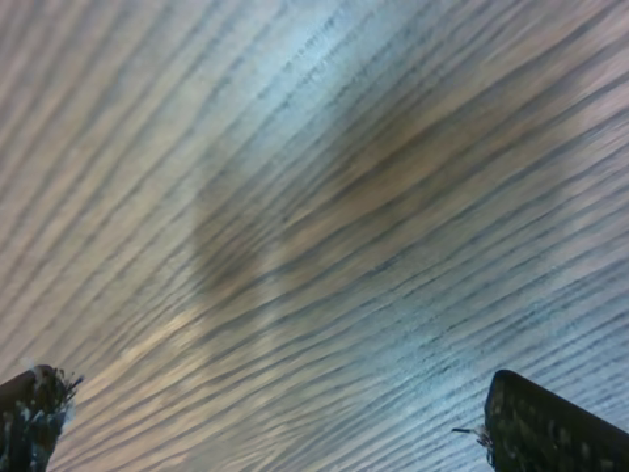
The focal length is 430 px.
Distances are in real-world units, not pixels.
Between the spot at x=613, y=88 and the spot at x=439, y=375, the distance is 10 centimetres.
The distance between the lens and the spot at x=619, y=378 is 15 centimetres.
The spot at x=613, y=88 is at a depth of 12 centimetres.
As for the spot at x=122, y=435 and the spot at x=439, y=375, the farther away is the spot at x=122, y=435.
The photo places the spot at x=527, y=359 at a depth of 15 centimetres.
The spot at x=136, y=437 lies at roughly 19 centimetres from the camera.
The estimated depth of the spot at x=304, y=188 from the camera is 14 centimetres.
